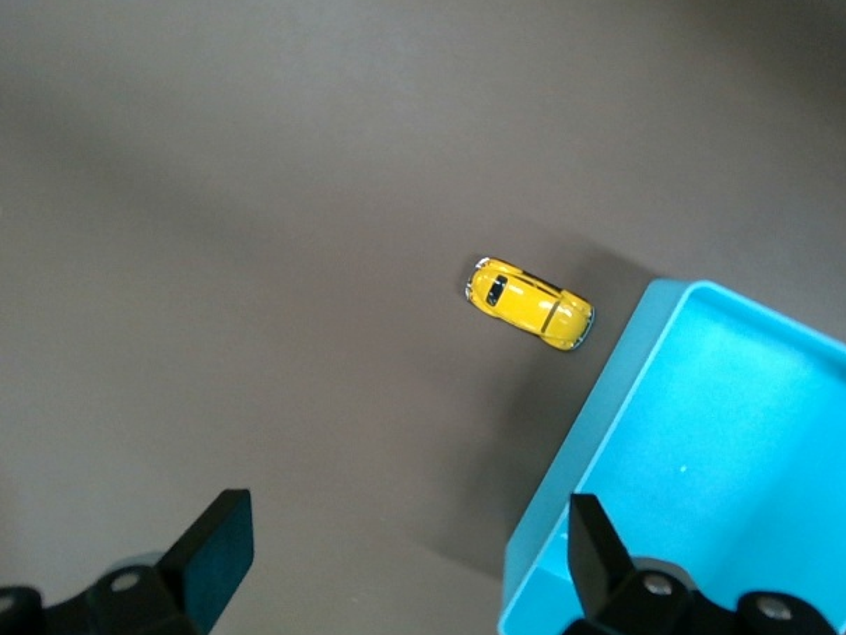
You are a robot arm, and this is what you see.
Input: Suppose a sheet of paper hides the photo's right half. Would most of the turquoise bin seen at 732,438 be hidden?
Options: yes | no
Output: yes
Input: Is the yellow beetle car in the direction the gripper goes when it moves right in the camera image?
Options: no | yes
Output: yes
